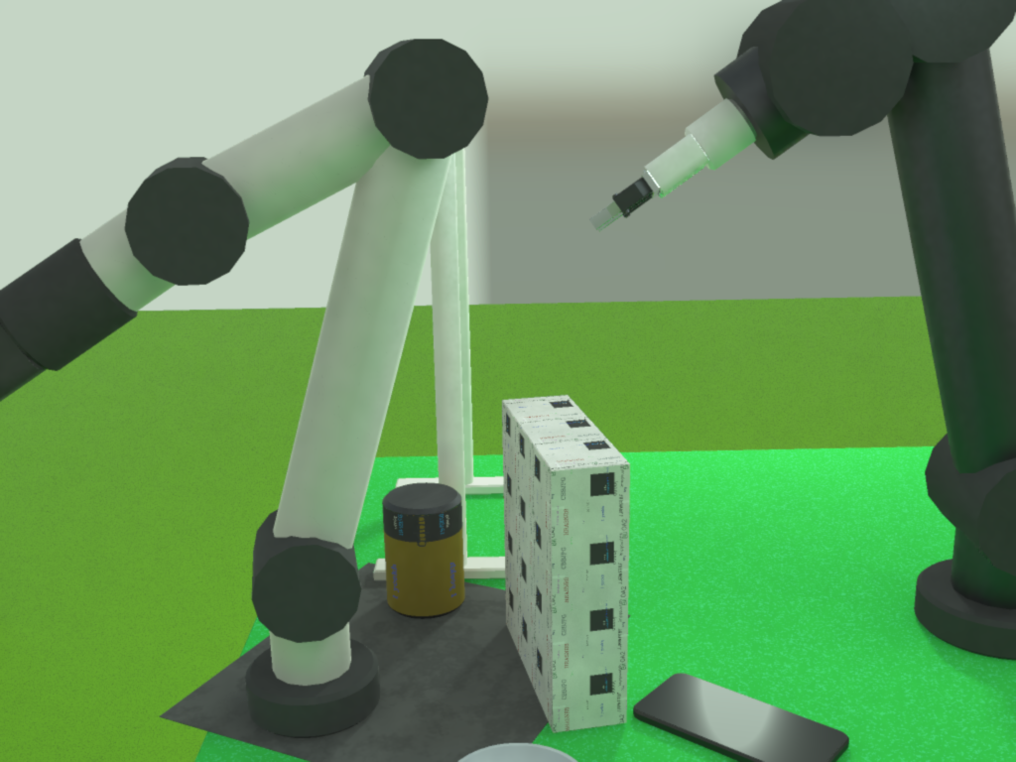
Question: From where the camera sits, does the spot at pixel (234, 454) lie nearer than the can at (424, 550)? Write 1 for yes and 0 for no.
Answer: 0

Question: What's the z-distance of the phone at (737, 723) from the camera? Use a full sentence.
Answer: Along the camera's viewing axis, the phone at (737, 723) is 34.1 inches out.

Question: what depth is the box at (567, 560) at
Use a full sentence.
Answer: The z-distance from the camera to the box at (567, 560) is 32.8 inches.

Question: In this picture, how far from the camera is the spot at pixel (878, 639)? Use a full sentence.
Answer: The scene depth at the spot at pixel (878, 639) is 39.5 inches.

Question: If I drew a straight line from the box at (567, 560) to the can at (424, 550), how long would it be? Use a full sentence.
Answer: The real-world distance between the box at (567, 560) and the can at (424, 550) is approximately 9.1 inches.

Question: Depth to the spot at pixel (120, 521), please. Use a full sentence.
Answer: The distance from the camera to the spot at pixel (120, 521) comes out to 115.6 inches.

Question: Which one is deeper in the image, the spot at pixel (595, 694) or the spot at pixel (559, 394)? Use a full sentence.
Answer: Of the spot at pixel (559, 394) and the spot at pixel (595, 694), the one farther from the camera is the spot at pixel (559, 394).

Question: Estimate the camera's range to the spot at pixel (282, 593). Use a full sentence.
Answer: Measured from the camera, the spot at pixel (282, 593) is 33.1 inches away.

